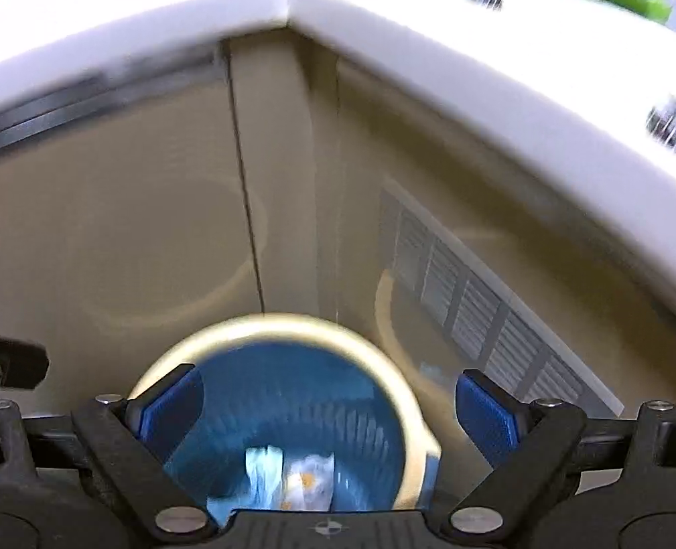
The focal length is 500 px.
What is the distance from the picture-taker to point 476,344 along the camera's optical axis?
33.6cm

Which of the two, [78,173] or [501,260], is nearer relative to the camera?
[501,260]

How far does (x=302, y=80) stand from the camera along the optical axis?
0.393 m

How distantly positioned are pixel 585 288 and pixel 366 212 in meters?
0.214

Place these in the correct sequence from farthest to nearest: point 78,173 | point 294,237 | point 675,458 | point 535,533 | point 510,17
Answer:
point 294,237 > point 78,173 > point 510,17 > point 675,458 > point 535,533

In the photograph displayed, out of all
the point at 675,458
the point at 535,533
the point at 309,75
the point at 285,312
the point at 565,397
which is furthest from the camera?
the point at 285,312

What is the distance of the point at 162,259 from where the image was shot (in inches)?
17.02

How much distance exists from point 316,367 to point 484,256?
11.40 inches

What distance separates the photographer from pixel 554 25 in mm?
196

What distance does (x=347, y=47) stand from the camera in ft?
0.956

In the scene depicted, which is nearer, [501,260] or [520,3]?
[520,3]

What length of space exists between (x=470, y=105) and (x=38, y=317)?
38.9cm

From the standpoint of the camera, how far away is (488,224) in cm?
27.7

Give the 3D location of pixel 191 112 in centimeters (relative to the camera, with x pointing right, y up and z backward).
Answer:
(-11.3, 12.4, -35.8)

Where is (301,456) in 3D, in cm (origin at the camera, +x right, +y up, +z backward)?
(-4.9, -24.9, -65.2)

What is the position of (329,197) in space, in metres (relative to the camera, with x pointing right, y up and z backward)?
(-0.007, 0.071, -0.459)

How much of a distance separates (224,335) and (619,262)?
39.8cm

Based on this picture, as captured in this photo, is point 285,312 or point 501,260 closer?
point 501,260

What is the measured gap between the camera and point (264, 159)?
0.426 m

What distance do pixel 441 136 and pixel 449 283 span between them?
10.6cm

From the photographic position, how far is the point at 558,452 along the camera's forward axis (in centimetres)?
7.4

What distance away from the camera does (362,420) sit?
21.22 inches

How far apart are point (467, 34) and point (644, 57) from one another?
3.38 inches
